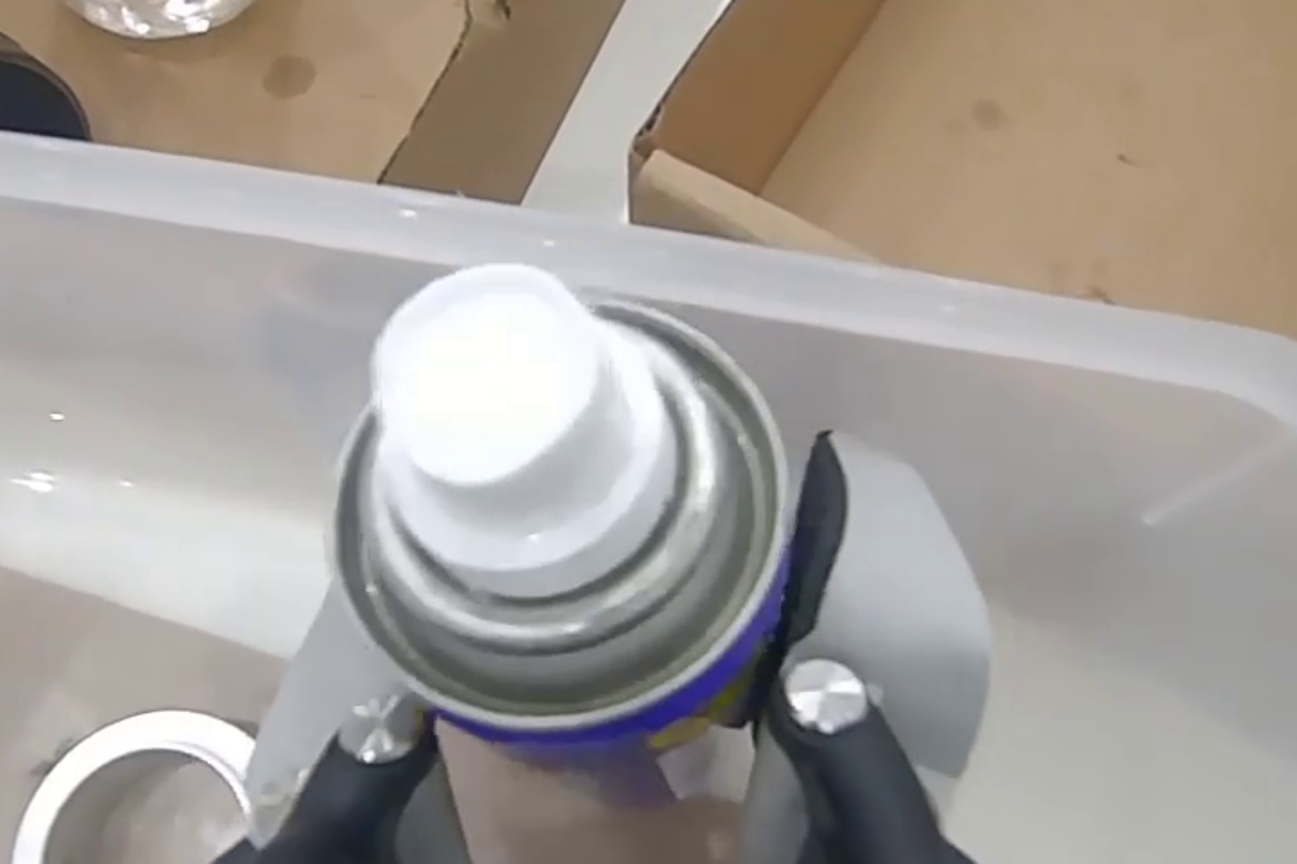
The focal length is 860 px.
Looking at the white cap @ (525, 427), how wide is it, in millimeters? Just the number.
22

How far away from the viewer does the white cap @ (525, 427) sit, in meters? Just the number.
0.061

